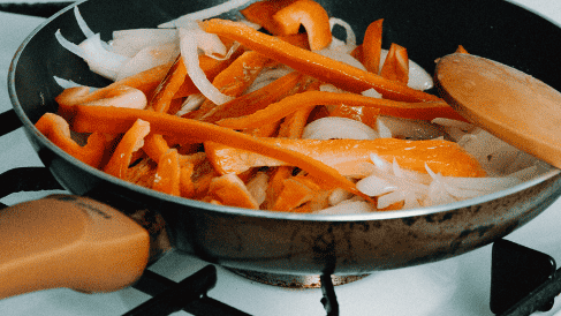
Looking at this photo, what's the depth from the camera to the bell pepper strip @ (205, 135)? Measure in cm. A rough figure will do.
Roughly 53 centimetres.

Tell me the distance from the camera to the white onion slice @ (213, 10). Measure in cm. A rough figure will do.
Roughly 65 centimetres.

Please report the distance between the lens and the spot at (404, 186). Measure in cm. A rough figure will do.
Roughly 52 centimetres.

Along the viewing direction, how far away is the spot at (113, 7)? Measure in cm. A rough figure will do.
Roughly 64 centimetres.

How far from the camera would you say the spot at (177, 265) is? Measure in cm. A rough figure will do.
Roughly 56 centimetres.

